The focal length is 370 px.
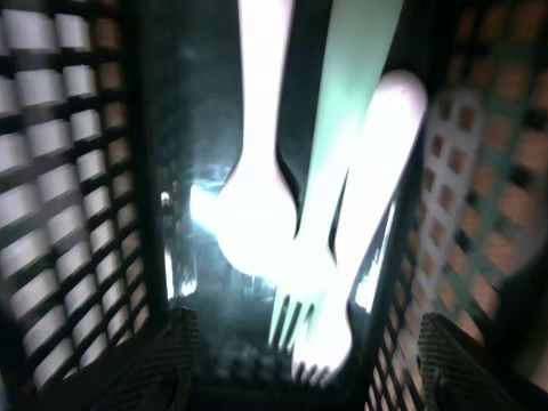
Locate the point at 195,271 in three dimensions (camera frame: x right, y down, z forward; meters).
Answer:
(-0.035, 0.030, 0.171)

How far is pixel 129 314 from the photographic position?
14.9cm

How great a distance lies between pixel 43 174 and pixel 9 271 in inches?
0.94

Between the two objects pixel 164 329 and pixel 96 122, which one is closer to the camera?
pixel 164 329

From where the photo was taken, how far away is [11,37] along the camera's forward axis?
0.08 metres

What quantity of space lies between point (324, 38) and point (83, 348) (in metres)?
0.13

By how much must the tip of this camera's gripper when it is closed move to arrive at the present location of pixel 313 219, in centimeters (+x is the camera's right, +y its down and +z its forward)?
(0.8, -2.9, 5.4)

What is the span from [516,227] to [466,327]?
0.105 feet

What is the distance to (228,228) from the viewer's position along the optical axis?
0.15 m

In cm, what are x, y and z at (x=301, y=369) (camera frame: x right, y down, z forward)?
(1.4, 8.3, 18.6)

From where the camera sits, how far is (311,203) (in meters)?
0.15

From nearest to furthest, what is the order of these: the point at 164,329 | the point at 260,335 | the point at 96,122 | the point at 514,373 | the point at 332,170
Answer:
1. the point at 514,373
2. the point at 164,329
3. the point at 96,122
4. the point at 332,170
5. the point at 260,335

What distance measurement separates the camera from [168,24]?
131mm

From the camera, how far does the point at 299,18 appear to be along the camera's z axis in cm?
12.4

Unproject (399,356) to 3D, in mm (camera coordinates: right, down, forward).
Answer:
(48, 58, 138)

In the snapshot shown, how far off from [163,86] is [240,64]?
0.03m

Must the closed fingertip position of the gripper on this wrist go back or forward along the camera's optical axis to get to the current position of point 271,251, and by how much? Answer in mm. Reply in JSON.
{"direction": "forward", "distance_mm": 63}

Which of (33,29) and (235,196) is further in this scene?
(235,196)

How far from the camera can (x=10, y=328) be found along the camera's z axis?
3.60 inches

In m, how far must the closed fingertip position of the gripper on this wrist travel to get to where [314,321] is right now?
0.08

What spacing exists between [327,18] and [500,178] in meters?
0.08

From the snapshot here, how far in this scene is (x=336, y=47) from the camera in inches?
4.74

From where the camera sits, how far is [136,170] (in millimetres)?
140

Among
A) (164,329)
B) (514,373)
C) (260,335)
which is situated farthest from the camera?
(260,335)

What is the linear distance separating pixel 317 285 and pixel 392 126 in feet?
0.25

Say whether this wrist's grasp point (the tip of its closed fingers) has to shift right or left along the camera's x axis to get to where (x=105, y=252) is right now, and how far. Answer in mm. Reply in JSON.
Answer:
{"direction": "left", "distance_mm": 63}

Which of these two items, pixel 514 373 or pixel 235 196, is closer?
pixel 514 373
